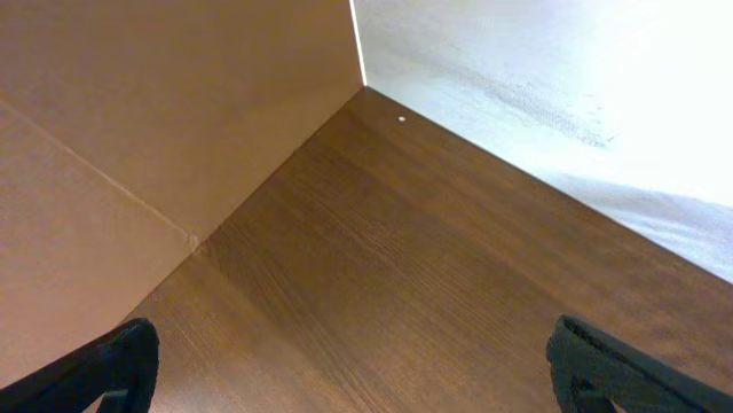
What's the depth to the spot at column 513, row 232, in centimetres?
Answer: I'd say 55.2 centimetres.
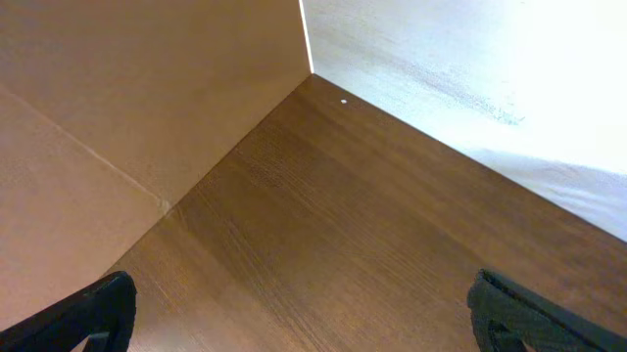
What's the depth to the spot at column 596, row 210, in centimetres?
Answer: I'd say 47.4 centimetres.
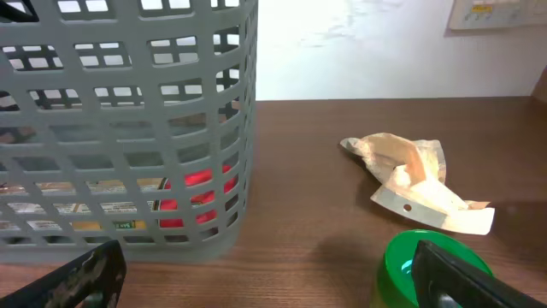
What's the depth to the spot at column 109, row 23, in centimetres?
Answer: I'd say 12.7 centimetres.
